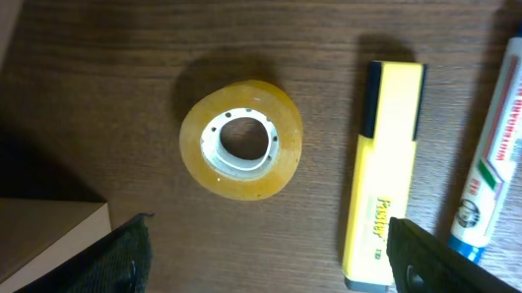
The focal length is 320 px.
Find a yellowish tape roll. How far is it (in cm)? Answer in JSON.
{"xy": [245, 180], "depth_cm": 14.9}
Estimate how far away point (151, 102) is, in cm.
16.5
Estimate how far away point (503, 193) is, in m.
0.138
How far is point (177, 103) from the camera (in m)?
0.163
